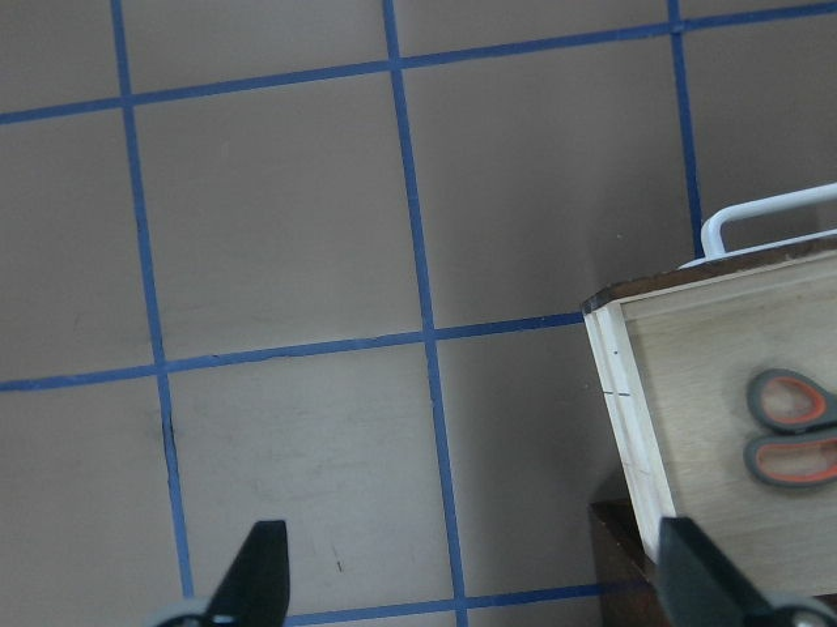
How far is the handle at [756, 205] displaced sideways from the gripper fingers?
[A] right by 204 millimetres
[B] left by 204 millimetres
[A]
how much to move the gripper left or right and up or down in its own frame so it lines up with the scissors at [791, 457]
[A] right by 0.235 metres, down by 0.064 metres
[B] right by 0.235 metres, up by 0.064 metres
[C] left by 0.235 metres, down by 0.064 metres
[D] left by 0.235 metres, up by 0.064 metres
[A]
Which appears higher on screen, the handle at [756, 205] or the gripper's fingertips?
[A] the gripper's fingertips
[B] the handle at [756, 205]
[B]
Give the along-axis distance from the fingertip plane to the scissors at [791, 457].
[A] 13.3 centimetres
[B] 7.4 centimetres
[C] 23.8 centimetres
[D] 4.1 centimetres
[C]
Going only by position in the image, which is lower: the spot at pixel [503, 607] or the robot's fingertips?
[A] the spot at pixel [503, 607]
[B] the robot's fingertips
[A]
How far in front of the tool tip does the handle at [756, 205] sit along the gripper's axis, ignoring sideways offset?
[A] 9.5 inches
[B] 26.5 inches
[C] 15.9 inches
[A]
